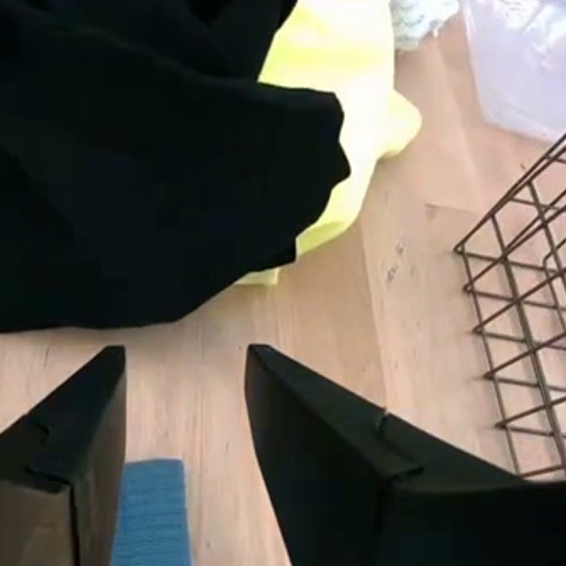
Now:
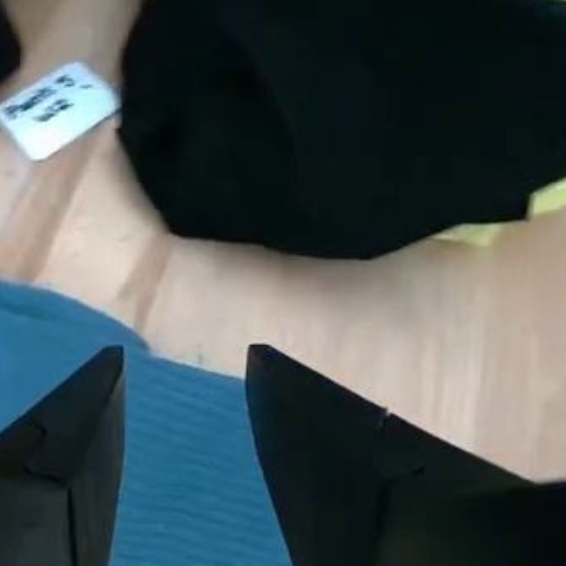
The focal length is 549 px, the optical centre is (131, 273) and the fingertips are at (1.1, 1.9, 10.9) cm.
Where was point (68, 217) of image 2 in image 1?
out of view
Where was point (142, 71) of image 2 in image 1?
out of view
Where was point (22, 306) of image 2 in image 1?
out of view
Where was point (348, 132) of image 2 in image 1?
[123, 215]
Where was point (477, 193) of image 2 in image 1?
[245, 249]
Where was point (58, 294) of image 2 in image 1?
out of view
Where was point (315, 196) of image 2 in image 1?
[108, 276]
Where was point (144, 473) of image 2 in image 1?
out of view
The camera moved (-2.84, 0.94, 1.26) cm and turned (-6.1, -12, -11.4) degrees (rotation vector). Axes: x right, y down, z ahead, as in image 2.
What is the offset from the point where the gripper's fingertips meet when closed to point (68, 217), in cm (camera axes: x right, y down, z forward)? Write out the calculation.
Match in image 1: out of view, so can't triangulate
Depth ≈ 23.2 cm
Right of the camera = (x − centre x) × depth ÷ focal length = (68 − 131) × 23.2 ÷ 549 = -2.7 cm
Down from the camera = (y − centre y) × depth ÷ focal length = (217 − 273) × 23.2 ÷ 549 = -2.4 cm
Offset = (right, down, depth) − fingertips = (-2.7, -2.4, 23.2) − (1.1, 1.9, 10.9) = (-3.8, -4.3, 12.3) cm
Would the fingertips close on that exact spot? no
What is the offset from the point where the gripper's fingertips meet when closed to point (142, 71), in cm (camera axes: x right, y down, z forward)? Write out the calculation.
Match in image 1: out of view, so can't triangulate
Depth ≈ 23.5 cm
Right of the camera = (x − centre x) × depth ÷ focal length = (142 − 131) × 23.5 ÷ 549 = 0.5 cm
Down from the camera = (y − centre y) × depth ÷ focal length = (71 − 273) × 23.5 ÷ 549 = -8.6 cm
Offset = (right, down, depth) − fingertips = (0.5, -8.6, 23.5) − (1.1, 1.9, 10.9) = (-0.6, -10.5, 12.6) cm
Would the fingertips close on that exact spot? no
